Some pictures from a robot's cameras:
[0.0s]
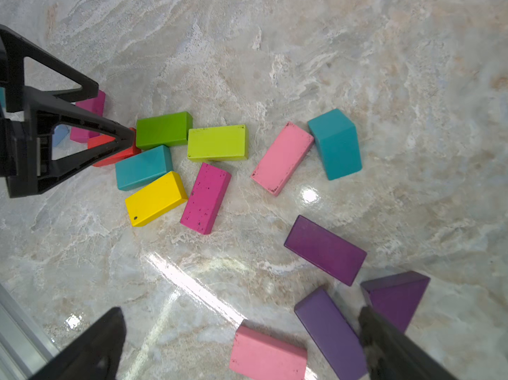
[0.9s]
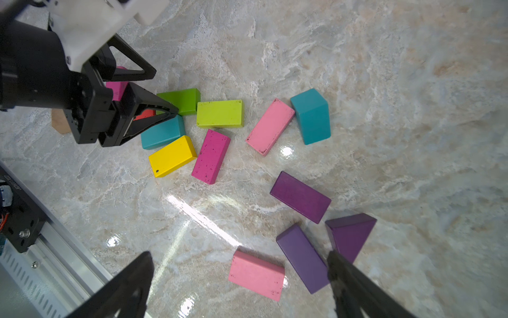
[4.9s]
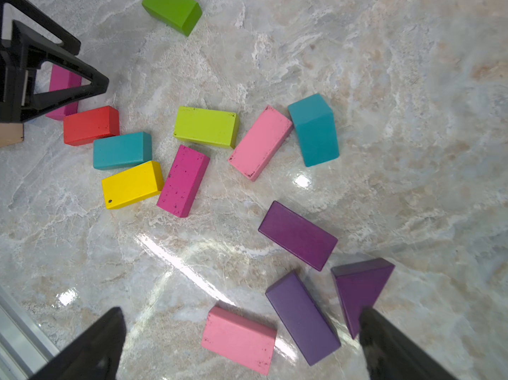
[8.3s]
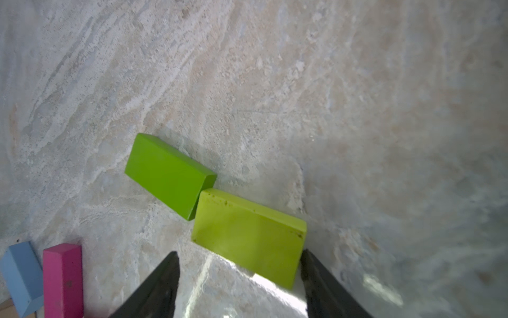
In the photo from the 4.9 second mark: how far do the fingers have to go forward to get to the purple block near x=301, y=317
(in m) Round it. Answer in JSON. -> {"estimate_m": 0.06}
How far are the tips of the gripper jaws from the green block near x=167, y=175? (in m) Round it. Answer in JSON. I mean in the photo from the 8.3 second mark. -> {"estimate_m": 0.07}
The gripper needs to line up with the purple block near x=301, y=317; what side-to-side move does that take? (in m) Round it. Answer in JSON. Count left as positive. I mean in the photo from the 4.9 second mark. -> {"left_m": -0.04}
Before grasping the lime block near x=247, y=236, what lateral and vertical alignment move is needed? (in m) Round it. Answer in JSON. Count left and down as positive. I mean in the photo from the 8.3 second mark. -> {"left_m": 0.00, "down_m": -0.01}
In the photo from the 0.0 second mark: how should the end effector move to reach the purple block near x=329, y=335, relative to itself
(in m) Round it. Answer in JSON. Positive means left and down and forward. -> {"left_m": -0.06, "down_m": 0.09, "forward_m": 0.05}
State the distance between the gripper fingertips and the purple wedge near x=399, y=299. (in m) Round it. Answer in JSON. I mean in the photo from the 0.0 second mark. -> {"estimate_m": 0.13}
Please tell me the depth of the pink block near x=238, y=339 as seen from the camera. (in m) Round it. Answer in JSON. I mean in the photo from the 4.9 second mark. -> {"estimate_m": 0.20}
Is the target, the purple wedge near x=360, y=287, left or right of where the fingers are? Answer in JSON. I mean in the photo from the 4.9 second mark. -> {"estimate": "right"}
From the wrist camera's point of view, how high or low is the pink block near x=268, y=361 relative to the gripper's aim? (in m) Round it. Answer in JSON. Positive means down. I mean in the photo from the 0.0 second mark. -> {"down_m": 0.12}
